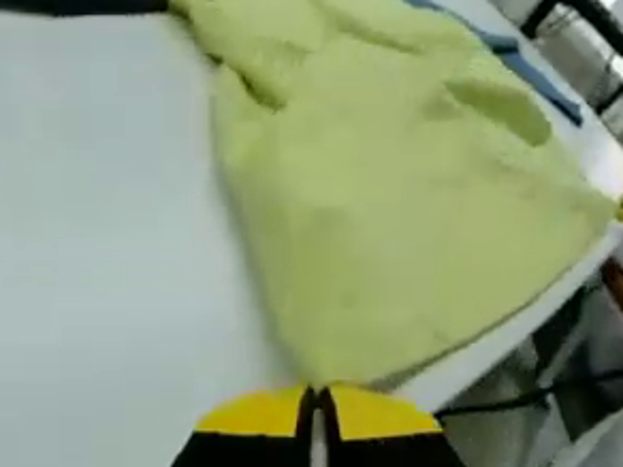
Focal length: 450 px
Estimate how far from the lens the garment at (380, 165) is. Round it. 23 centimeters.
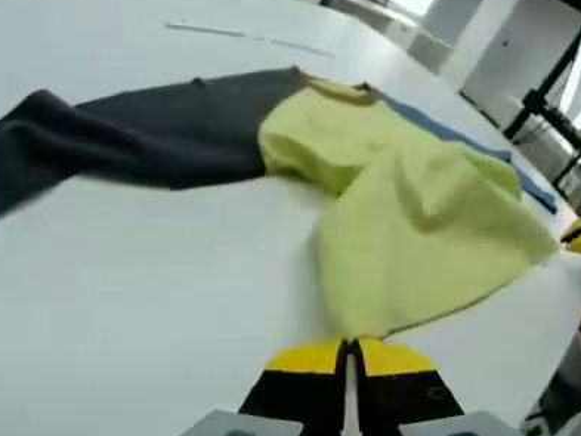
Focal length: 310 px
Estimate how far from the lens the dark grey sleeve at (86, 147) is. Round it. 17 centimeters.
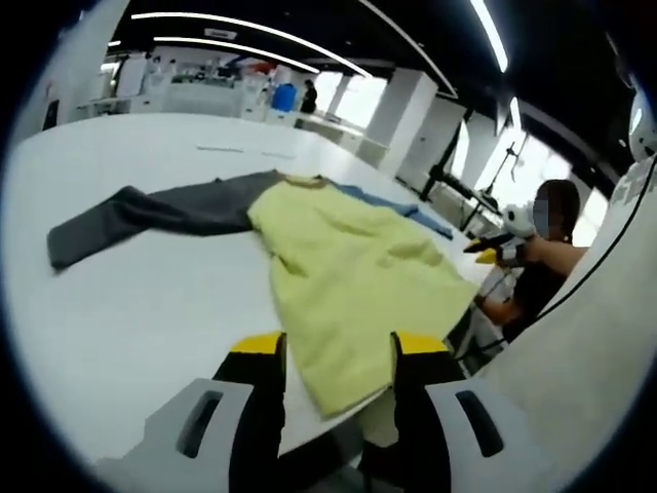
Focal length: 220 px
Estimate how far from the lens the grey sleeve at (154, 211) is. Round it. 20 centimeters.
